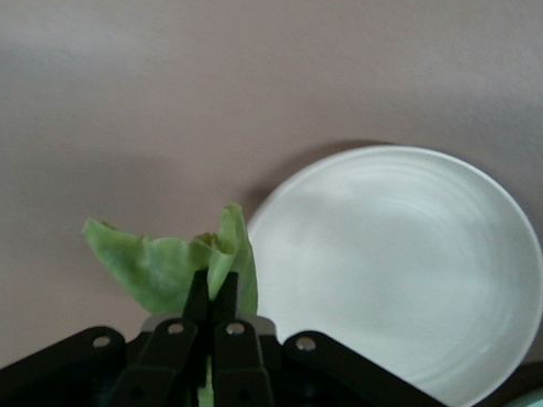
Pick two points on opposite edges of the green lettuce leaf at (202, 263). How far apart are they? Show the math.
Physical span: about 5.6 cm
Edges: (111, 273), (254, 258)
Span in pixels = sqrt((254 - 111)^2 + (273 - 258)^2) = 144 px
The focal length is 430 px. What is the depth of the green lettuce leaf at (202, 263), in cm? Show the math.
Distance = focal length * physical span / span in pixels = 430 * 5.6 / 144 = 16.7 cm
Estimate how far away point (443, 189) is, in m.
0.272
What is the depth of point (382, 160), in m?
0.267
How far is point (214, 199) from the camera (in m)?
0.298
